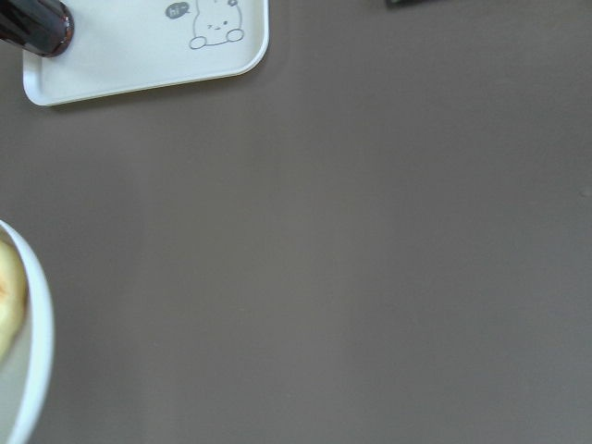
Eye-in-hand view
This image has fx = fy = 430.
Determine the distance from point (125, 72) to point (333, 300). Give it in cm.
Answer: 31.2 cm
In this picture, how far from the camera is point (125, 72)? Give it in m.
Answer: 0.440 m
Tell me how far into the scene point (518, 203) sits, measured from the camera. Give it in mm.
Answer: 323 mm
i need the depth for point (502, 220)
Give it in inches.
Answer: 12.8 in
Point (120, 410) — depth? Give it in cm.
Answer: 43.1 cm
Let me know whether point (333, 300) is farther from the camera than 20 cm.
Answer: yes
